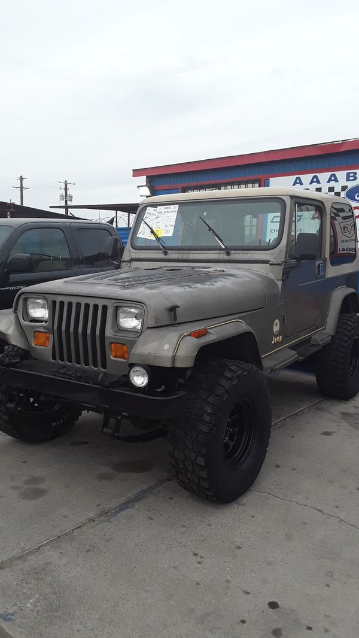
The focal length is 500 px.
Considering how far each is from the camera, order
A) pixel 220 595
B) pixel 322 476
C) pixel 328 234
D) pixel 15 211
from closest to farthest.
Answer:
pixel 220 595
pixel 322 476
pixel 328 234
pixel 15 211

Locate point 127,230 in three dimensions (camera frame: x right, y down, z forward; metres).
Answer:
(-1.49, -2.52, 14.16)

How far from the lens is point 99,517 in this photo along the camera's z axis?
9.59 ft

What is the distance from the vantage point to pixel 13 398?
344cm

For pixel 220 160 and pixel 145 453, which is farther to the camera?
pixel 220 160

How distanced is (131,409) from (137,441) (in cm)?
54

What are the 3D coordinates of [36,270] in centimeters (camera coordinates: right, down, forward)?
(-159, -54, 555)

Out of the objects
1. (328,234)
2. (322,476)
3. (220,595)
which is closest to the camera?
(220,595)

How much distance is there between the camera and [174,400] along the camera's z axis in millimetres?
2645

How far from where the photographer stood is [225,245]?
3.94 m

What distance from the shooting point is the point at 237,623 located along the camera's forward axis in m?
2.12

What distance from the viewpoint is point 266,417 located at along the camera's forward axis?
3.28 meters

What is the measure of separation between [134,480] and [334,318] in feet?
8.03

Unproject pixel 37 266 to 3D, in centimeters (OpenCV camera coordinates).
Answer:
(-158, -59, 557)

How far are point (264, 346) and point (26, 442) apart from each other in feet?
6.59

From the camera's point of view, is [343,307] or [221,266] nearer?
[221,266]

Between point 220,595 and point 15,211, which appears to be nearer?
point 220,595

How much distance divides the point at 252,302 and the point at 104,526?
169cm

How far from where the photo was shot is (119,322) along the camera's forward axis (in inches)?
112

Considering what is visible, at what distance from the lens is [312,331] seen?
14.6 feet

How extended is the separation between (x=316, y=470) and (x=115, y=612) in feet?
6.15

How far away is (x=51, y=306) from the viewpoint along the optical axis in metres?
3.12

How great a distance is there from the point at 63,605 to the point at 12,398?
5.12 feet
